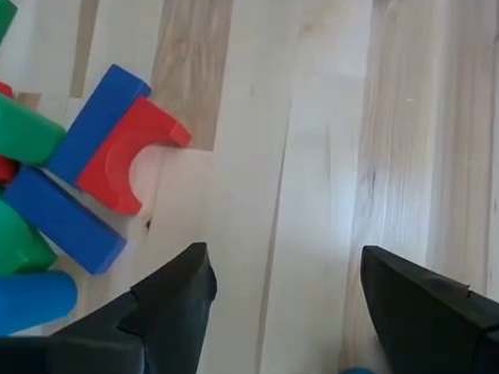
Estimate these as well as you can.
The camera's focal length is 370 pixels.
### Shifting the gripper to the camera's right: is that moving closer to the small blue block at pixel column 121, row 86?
No.

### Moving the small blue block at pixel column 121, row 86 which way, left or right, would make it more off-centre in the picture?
Left.

